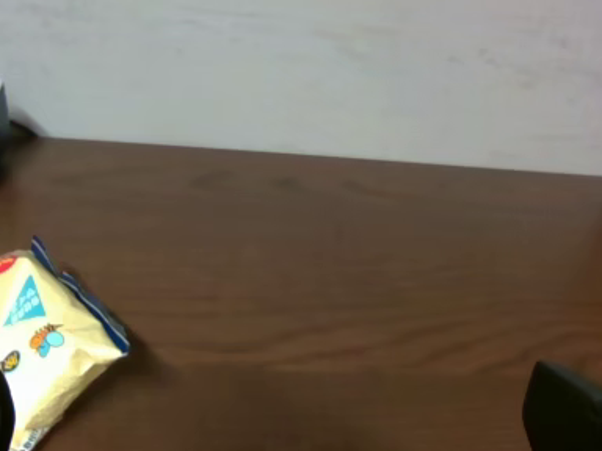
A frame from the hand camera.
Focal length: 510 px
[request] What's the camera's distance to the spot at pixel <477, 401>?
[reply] Around 13.0 inches
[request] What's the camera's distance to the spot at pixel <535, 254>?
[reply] Around 20.0 inches
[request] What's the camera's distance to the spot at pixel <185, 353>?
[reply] Around 12.7 inches
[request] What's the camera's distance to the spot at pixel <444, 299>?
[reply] Around 16.5 inches
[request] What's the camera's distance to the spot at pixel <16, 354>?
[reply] Around 9.6 inches
